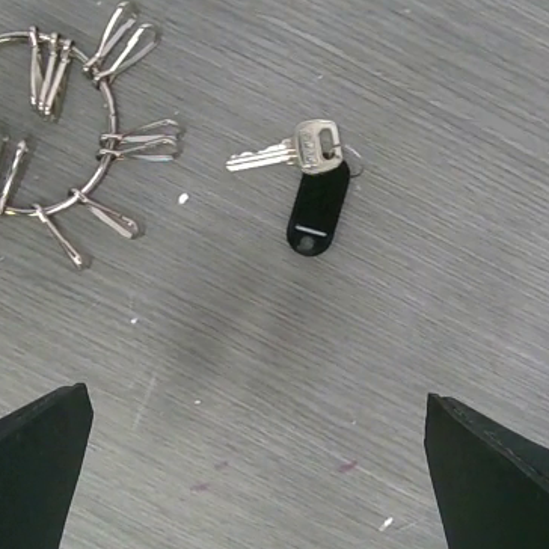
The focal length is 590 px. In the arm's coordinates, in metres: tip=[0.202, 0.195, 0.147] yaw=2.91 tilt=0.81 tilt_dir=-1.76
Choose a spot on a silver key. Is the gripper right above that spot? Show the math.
Silver key: pixel (314, 148)
Going straight down, the gripper lands at: (272, 353)
Gap right in the picture ≈ 0.019 m
Gap up in the picture ≈ 0.095 m
Picture right, in the arm's axes = (cos(yaw), sin(yaw)) = (cos(2.91), sin(2.91)) = (-0.973, 0.230)
Picture up, in the arm's axes = (-sin(yaw), cos(yaw)) = (-0.230, -0.973)
Move = gap right * picture right + gap up * picture up = 0.019 * (-0.973, 0.230) + 0.095 * (-0.230, -0.973) = (-0.040, -0.088) m
Goal = tip + move = (0.202, 0.195) + (-0.040, -0.088) = (0.162, 0.107) m
Length of the move = sqrt((-0.040)^2 + (-0.088)^2) = 0.097 m
Lined up (within 0.02 m)? 0.097 >= 0.02, so no
